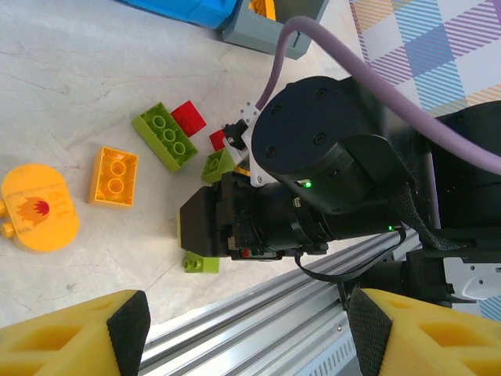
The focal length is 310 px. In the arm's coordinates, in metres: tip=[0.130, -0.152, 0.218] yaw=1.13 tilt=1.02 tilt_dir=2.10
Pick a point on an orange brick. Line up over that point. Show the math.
Orange brick: at (114, 175)
Where the gripper would land: (68, 297)
Error right in the picture ≈ 0.015 m
Error up in the picture ≈ 0.099 m
Picture right, in the arm's axes = (cos(yaw), sin(yaw)) = (cos(1.13), sin(1.13)) = (0.427, 0.904)
Picture up, in the arm's axes = (-sin(yaw), cos(yaw)) = (-0.904, 0.427)
Move = error right × picture right + error up × picture up = 0.015 × (0.427, 0.904) + 0.099 × (-0.904, 0.427) = (-0.083, 0.056) m
New position = tip + move = (0.130, -0.152) + (-0.083, 0.056) = (0.047, -0.096) m
Length of the move = √((-0.083)² + 0.056²) = 0.100 m
Already lined up (within 0.02 m)? 0.100 ≥ 0.02, so no
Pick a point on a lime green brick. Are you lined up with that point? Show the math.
Lime green brick: at (164, 136)
Where the gripper would land: (68, 297)
Error right in the picture ≈ 0.057 m
Error up in the picture ≈ 0.149 m
Picture right, in the arm's axes = (cos(yaw), sin(yaw)) = (cos(1.13), sin(1.13)) = (0.427, 0.904)
Picture up, in the arm's axes = (-sin(yaw), cos(yaw)) = (-0.904, 0.427)
Move = error right × picture right + error up × picture up = 0.057 × (0.427, 0.904) + 0.149 × (-0.904, 0.427) = (-0.110, 0.115) m
New position = tip + move = (0.130, -0.152) + (-0.110, 0.115) = (0.020, -0.037) m
Length of the move = √((-0.110)² + 0.115²) = 0.159 m
Lined up (within 0.02 m)? 0.159 ≥ 0.02, so no
